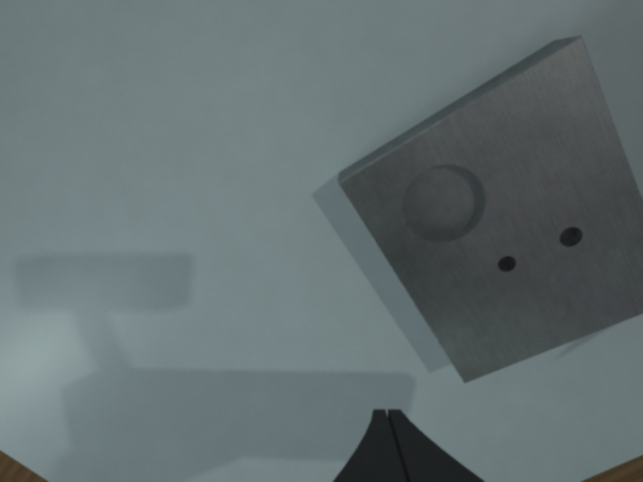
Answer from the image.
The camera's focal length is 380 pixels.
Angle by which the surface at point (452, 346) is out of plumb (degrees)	90
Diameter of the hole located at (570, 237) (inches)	0.3
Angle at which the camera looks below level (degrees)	67
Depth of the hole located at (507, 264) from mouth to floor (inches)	0.3
